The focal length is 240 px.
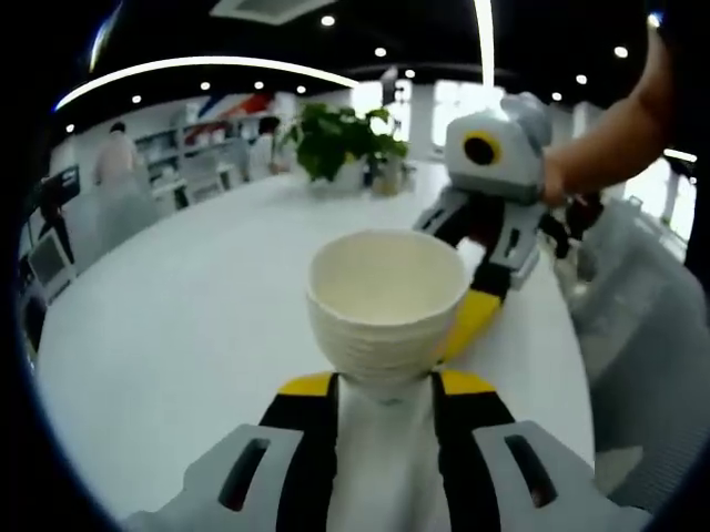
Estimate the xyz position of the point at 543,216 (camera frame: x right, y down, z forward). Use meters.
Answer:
(0.124, -0.043, 0.145)

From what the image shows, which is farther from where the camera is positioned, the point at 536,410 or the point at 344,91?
the point at 344,91

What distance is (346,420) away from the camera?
0.15 meters

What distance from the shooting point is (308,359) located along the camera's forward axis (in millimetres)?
200

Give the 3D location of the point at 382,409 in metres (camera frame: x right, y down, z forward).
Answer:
(0.002, 0.106, 0.161)

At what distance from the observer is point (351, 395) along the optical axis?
17.1 centimetres

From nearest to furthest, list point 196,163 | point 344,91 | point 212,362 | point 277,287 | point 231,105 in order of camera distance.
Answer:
point 212,362 < point 277,287 < point 196,163 < point 231,105 < point 344,91

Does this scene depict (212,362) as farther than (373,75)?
No

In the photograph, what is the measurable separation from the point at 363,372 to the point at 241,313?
0.22 m

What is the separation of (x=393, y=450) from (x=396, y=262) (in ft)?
0.43

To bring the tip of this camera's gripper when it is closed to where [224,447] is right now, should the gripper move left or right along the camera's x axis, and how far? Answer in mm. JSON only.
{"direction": "left", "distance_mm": 47}

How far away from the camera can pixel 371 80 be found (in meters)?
4.41

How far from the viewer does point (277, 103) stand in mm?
4487

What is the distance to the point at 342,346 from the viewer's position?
0.08 meters

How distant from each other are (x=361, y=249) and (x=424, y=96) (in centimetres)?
587.4

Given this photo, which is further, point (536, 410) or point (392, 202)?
point (392, 202)

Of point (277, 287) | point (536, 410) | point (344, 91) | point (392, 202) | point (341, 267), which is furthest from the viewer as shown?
point (344, 91)

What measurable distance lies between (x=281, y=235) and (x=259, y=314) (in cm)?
23.0

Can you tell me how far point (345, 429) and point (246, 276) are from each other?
0.857 feet

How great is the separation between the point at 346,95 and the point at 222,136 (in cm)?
325.8

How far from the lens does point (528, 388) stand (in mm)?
167

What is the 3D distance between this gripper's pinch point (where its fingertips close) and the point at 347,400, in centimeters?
7.0

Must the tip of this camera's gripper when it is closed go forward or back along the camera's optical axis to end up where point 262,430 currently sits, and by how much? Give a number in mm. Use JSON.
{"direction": "back", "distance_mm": 66}

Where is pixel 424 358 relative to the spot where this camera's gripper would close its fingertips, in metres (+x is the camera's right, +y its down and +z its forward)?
(0.020, -0.017, -0.037)

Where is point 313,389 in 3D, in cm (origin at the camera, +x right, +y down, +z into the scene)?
(-2.8, 5.0, 9.0)

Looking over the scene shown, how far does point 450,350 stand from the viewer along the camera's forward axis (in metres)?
0.12

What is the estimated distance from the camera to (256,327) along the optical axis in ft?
0.74
